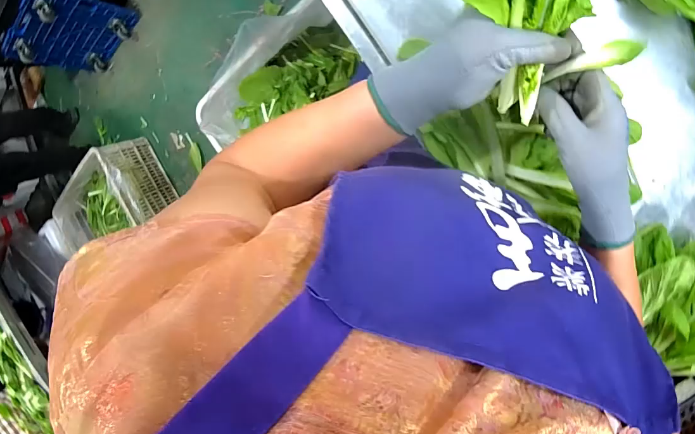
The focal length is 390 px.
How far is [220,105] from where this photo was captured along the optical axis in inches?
42.37

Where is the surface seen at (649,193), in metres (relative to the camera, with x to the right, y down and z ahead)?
(0.396, -0.021, 0.404)

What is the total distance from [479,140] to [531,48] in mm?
175

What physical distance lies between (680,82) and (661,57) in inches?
1.67

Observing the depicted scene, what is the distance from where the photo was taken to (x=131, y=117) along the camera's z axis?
159.6cm

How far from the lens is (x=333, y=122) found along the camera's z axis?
1.014 ft

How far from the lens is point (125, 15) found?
1.391 metres

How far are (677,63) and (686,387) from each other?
0.455m

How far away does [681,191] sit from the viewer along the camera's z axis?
1.280ft

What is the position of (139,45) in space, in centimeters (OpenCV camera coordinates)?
(-97.7, -72.9, 146.6)

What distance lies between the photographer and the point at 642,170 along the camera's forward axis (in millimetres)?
399

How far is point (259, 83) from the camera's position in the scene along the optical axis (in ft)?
3.549

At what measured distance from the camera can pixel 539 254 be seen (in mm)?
239

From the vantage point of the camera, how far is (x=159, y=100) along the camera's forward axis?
1527 millimetres

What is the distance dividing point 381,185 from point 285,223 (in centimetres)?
7.0

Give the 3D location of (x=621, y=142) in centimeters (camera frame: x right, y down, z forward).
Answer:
(22.0, -5.6, 25.5)
